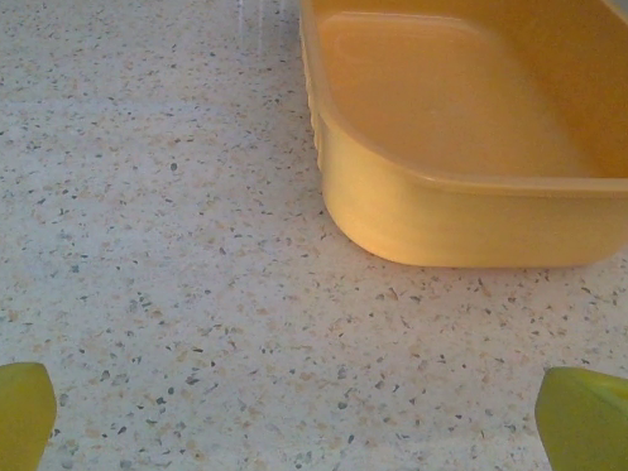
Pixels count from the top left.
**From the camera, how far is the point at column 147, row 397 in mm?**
168 millimeters.

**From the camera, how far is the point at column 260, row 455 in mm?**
161 millimeters.

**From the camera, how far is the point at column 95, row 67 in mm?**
285 millimeters.

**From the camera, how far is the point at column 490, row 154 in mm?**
265 millimeters.

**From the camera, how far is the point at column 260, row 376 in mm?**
177 millimeters.

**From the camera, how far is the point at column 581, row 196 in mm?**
164 millimeters.

